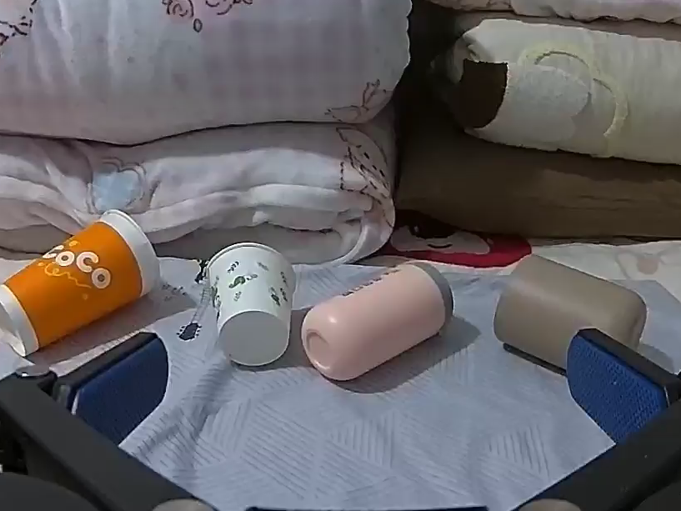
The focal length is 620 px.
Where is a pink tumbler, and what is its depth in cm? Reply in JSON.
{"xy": [365, 327], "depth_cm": 41.7}
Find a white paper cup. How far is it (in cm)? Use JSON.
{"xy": [249, 278], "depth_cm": 44.2}
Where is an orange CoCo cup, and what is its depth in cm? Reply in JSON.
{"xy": [106, 267], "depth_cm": 45.3}
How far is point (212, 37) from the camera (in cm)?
50.6
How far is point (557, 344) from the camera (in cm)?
42.4
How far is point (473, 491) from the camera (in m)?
0.33
